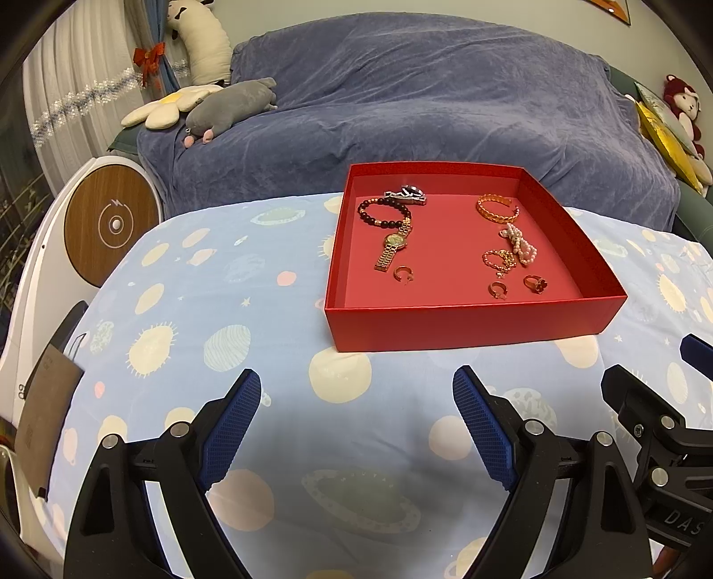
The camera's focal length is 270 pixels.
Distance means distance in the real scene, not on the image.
- What's the as-the-crow-flies distance from the point at (153, 253) to the point at (438, 495)? Round it.
- 18 inches
- Length of the straight line joining the point at (276, 338) and the point at (226, 82)? Round it.
- 67 inches
- How far off is the point at (153, 253) from whoever took this picture? Round it.
- 13 inches
- Figure out whether the point at (150, 320) or the point at (438, 495) is nearer the camera.
- the point at (438, 495)
- How far into the scene is the point at (354, 63), counting from the camera? Round it.
- 33 inches
